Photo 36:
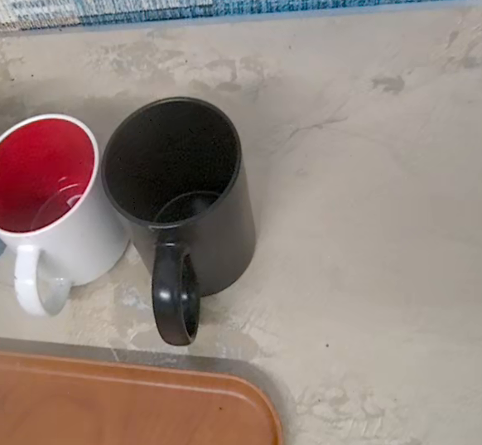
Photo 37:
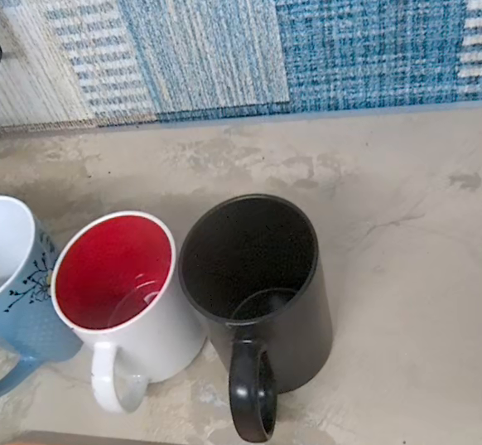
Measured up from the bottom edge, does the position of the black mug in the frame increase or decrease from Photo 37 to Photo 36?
increase
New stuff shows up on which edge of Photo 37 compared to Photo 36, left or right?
left
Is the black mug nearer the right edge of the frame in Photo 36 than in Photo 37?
no
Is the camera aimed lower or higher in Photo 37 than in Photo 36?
higher
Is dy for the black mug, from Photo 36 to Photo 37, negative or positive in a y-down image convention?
positive
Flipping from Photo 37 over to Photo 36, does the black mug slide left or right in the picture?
left
